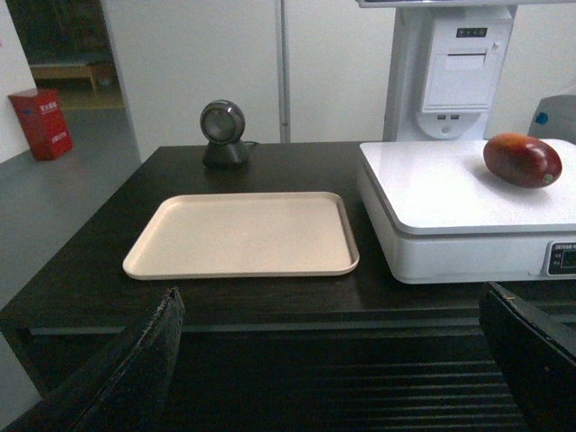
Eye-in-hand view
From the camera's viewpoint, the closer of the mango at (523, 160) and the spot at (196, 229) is the mango at (523, 160).
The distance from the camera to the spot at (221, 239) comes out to 52.0 cm.
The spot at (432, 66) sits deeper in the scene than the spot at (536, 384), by 50.6 cm.
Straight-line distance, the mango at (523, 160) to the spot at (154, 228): 50.1 cm.
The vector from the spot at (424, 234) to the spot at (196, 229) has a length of 33.1 cm.
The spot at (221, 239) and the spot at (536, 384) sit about 47.0 cm from each other.
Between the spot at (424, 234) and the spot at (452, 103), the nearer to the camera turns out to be the spot at (424, 234).
